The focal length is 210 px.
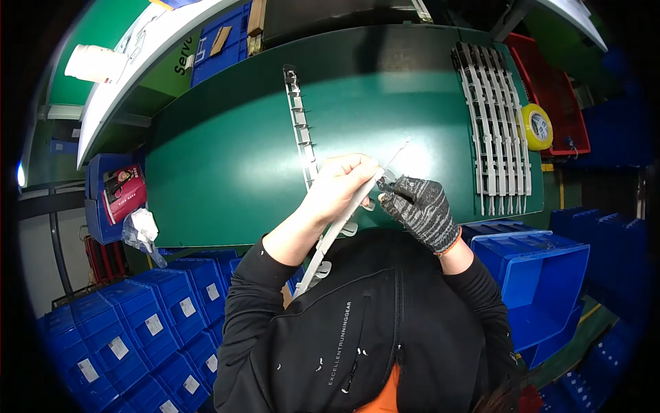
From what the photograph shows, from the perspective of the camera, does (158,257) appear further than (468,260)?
Yes

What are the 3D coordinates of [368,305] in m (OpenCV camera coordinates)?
(0.030, 0.104, 0.216)

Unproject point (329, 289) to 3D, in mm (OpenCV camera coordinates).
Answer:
(-15, 101, 260)

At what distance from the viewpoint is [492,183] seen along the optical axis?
1.322ft

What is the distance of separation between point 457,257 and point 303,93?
524mm

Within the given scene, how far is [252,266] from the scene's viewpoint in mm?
301

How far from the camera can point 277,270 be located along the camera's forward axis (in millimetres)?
309

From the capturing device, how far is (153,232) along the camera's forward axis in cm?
63.4

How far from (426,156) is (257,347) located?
19.69 inches

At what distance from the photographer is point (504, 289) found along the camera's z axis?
46.0 cm

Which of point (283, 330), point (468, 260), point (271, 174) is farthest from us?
point (271, 174)

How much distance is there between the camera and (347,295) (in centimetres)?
23.6

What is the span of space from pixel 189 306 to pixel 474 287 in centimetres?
137.3

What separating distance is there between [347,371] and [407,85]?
22.88 inches

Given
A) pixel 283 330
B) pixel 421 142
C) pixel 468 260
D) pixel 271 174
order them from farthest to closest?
pixel 271 174 → pixel 421 142 → pixel 468 260 → pixel 283 330

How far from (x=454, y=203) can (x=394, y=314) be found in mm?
378

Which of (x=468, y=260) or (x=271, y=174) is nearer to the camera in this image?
(x=468, y=260)

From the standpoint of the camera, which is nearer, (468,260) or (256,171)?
(468,260)

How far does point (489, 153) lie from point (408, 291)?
39.7cm

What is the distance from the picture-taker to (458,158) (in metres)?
0.460

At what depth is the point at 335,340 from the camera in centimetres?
18.5

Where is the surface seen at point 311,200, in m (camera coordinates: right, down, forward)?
(-0.037, -0.014, 0.261)

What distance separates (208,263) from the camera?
3.976ft
